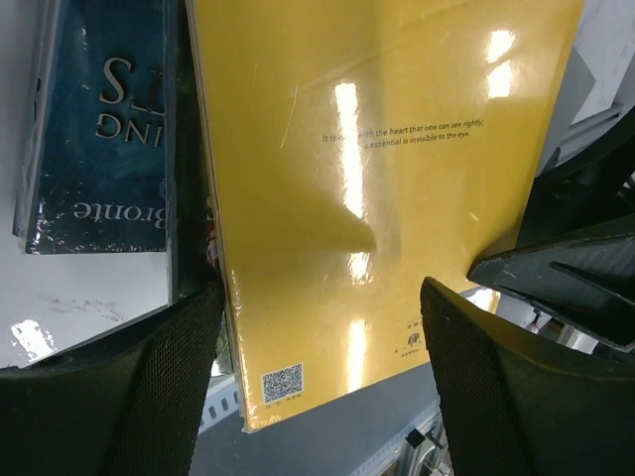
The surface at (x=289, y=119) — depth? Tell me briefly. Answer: Close to 4.7 in.
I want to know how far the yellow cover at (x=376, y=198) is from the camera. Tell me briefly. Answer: Roughly 5.7 in from the viewpoint.
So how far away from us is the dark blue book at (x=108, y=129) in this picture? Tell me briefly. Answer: That's 6.0 in.
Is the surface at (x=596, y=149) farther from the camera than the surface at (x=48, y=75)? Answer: Yep.
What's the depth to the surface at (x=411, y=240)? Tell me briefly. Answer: Approximately 6.4 in.
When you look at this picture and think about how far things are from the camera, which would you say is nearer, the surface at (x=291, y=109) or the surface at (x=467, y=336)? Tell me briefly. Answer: The surface at (x=467, y=336) is nearer.
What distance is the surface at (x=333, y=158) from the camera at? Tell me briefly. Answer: The camera is 5.1 in from the surface at (x=333, y=158).
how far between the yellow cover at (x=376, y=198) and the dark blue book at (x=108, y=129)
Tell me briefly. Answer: Straight line: 4.3 in.
